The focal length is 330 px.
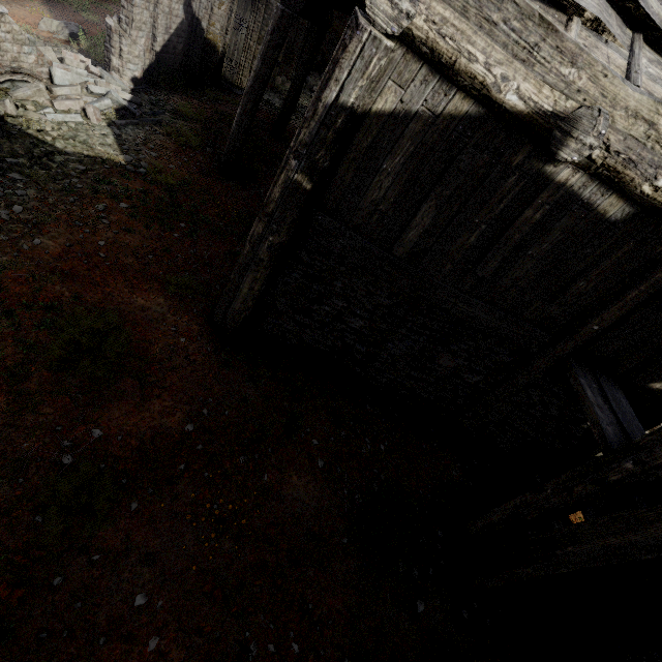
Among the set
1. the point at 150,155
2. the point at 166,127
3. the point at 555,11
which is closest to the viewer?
the point at 555,11

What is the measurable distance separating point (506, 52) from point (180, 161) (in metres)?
8.00

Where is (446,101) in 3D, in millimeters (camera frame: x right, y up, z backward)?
(1335, 2651, -3830)

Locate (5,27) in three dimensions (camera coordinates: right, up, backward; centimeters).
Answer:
(-675, 630, -687)

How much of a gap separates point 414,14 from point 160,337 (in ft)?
17.5

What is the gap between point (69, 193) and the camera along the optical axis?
638 centimetres

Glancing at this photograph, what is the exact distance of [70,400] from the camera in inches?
171

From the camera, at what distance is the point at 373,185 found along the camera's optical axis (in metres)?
4.46

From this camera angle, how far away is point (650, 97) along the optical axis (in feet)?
11.7

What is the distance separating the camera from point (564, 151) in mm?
3854

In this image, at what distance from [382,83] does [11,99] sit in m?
8.63

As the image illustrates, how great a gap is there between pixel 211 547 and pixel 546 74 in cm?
655

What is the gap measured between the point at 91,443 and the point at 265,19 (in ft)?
59.9

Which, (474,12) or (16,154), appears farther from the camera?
(16,154)

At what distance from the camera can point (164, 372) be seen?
16.5 feet

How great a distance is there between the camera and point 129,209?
6848mm

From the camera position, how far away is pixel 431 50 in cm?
353

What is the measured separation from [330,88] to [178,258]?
4423mm

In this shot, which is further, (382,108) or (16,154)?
(16,154)

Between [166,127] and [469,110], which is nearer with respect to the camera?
[469,110]

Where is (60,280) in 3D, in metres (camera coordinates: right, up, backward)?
(-4.30, 0.80, -5.26)

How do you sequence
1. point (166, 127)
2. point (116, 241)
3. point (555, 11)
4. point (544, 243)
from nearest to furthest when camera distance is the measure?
point (555, 11), point (544, 243), point (116, 241), point (166, 127)

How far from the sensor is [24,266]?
5.14m
